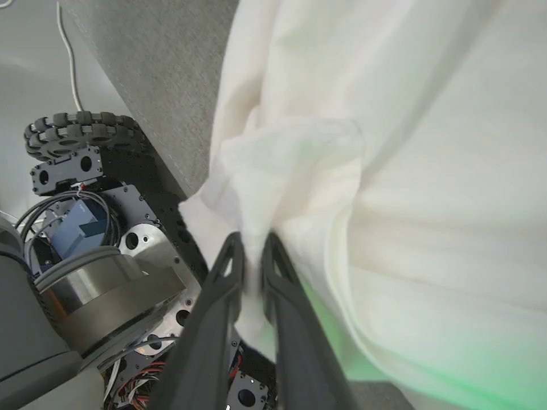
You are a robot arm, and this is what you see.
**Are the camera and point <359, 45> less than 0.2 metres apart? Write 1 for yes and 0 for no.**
1

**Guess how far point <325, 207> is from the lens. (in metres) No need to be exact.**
About 0.12 metres.

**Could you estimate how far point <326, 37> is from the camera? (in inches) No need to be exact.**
Estimated at 5 inches.

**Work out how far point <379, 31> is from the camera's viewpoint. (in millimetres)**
Estimated at 116 millimetres.

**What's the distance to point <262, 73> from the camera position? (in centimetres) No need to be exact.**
13 centimetres from the camera.

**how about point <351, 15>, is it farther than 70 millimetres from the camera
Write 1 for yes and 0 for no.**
1

